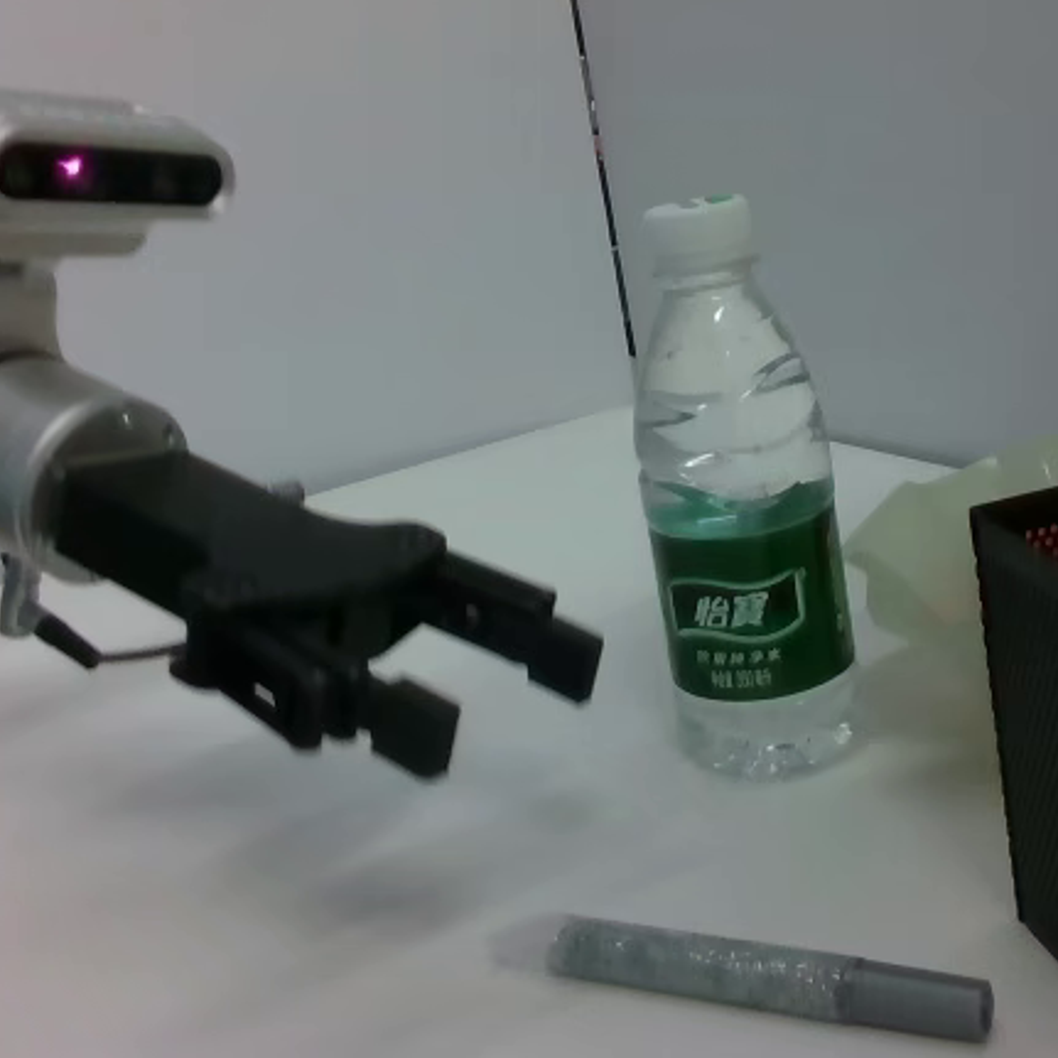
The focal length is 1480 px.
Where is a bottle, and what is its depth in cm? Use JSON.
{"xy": [727, 425], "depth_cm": 44.1}
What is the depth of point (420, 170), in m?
0.92
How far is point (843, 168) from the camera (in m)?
0.77
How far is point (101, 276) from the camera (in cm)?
84.0
